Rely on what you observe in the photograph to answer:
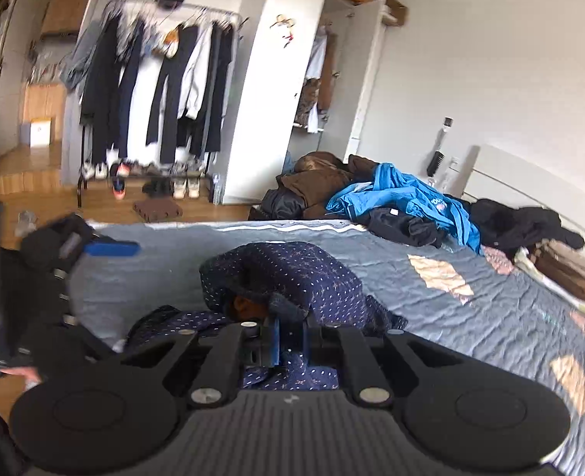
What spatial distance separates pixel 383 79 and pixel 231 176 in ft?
4.877

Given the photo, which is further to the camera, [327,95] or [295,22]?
[327,95]

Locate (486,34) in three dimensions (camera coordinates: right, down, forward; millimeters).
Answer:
(1314, -1386, 1217)

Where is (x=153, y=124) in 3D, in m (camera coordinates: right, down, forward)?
(-0.978, -0.802, 1.741)

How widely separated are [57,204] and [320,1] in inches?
94.24

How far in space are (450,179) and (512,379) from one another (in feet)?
6.521

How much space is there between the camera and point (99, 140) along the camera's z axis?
1.541m

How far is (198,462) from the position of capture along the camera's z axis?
0.036 meters

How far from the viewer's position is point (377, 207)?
1043 mm

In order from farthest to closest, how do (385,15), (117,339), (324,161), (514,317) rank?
1. (385,15)
2. (324,161)
3. (514,317)
4. (117,339)

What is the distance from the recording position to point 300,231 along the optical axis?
2.735 ft

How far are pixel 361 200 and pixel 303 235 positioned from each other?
351 mm

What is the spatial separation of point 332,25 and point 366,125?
937mm

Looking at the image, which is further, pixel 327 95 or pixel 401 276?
pixel 327 95

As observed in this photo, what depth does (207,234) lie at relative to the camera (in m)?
0.688

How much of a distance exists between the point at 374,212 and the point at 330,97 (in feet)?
4.676

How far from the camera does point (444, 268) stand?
0.789 metres

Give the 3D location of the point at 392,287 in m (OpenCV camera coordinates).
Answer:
(0.232, 0.114, 0.630)

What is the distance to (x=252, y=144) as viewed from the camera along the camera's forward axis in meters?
1.873

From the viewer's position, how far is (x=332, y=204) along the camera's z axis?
1135 millimetres

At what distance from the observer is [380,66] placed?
2.036 m

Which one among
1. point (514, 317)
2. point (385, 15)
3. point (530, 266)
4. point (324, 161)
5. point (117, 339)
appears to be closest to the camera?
point (117, 339)
